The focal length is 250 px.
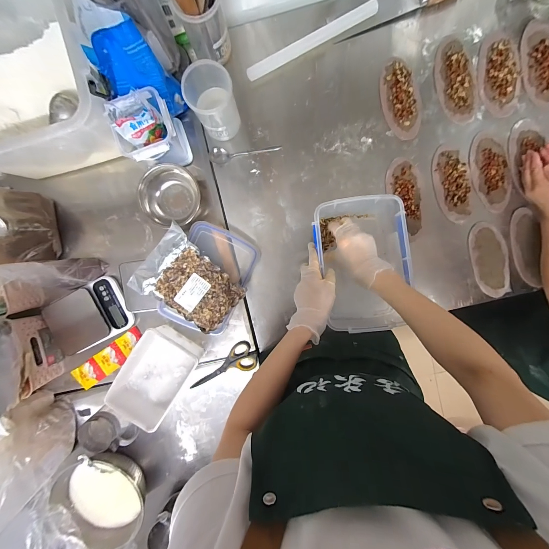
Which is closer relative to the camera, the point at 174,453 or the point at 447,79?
the point at 447,79

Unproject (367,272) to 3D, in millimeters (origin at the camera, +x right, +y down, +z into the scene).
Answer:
(166, -4, 445)

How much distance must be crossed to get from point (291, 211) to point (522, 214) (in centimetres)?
53.5

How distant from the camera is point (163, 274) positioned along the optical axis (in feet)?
1.801

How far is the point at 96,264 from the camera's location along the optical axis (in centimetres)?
61.3

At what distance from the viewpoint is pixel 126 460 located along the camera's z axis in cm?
64.6

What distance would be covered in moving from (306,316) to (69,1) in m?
0.661

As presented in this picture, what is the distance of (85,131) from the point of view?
46.4cm

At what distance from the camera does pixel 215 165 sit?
0.606 m

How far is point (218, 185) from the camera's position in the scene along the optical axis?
1.995ft

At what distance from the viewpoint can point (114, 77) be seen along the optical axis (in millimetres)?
471

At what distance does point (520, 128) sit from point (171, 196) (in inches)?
32.32

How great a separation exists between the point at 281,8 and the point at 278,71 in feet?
0.394

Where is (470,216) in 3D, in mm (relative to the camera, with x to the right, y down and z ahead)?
(462, -136, 584)

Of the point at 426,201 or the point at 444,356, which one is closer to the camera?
the point at 444,356

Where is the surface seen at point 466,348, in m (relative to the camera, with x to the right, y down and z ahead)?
(0.275, 0.107, 0.356)

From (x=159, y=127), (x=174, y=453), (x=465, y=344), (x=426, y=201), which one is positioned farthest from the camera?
(x=174, y=453)

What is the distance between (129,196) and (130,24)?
33.2 cm

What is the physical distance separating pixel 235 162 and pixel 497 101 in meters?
0.610

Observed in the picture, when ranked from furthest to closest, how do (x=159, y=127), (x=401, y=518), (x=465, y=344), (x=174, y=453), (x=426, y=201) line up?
1. (x=174, y=453)
2. (x=426, y=201)
3. (x=159, y=127)
4. (x=465, y=344)
5. (x=401, y=518)

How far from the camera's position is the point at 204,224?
58.3 cm

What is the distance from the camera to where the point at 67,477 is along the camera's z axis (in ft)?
2.016

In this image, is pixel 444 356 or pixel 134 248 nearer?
pixel 444 356
